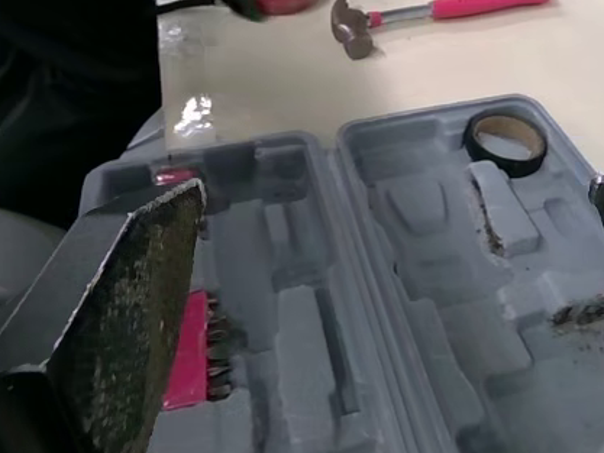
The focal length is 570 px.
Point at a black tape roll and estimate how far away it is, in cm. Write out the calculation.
Position in the image: (498, 125)
Edges: (467, 124), (542, 160)
Apparent span = √((542 − 467)² + (160 − 124)²) = 83 px
Real span ≈ 4.2 cm
Depth = focal length × real span ÷ apparent span = 570 × 4.2 ÷ 83 = 28.8 cm
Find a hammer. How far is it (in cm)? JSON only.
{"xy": [351, 25], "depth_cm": 40.3}
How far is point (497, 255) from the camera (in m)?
0.253
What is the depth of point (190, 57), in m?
0.403
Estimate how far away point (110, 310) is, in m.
0.064
